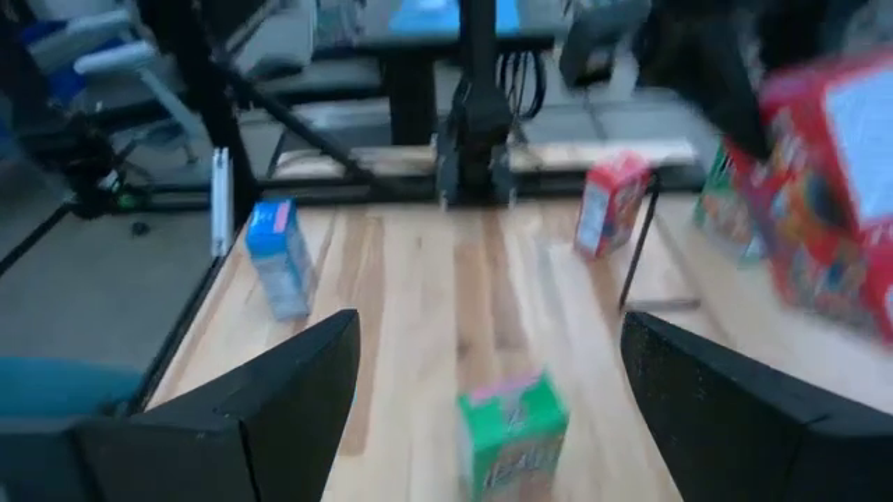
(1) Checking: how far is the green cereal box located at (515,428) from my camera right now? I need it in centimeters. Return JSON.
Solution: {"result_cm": 31}
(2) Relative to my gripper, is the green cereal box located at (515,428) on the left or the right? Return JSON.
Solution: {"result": "right"}
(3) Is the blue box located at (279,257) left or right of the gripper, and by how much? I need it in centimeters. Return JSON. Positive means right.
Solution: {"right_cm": -20}
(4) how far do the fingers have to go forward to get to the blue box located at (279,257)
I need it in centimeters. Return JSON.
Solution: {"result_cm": 36}
